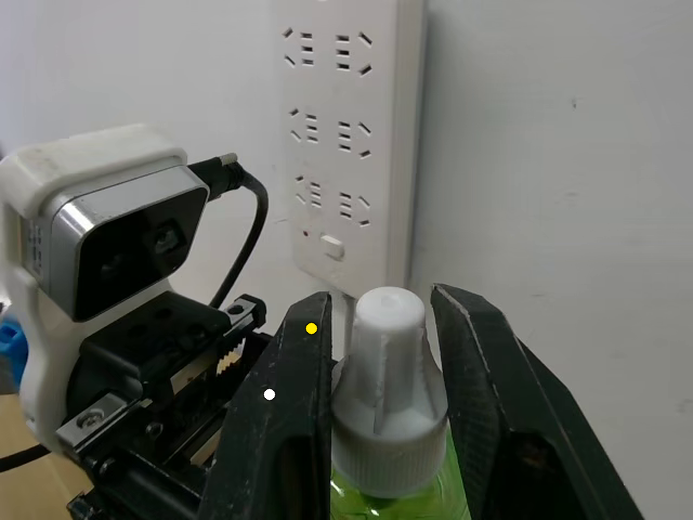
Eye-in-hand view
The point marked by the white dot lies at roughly 65 millimetres from the camera.
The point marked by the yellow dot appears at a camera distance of 78 millimetres.
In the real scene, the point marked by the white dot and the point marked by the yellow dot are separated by 16 millimetres, point to point.
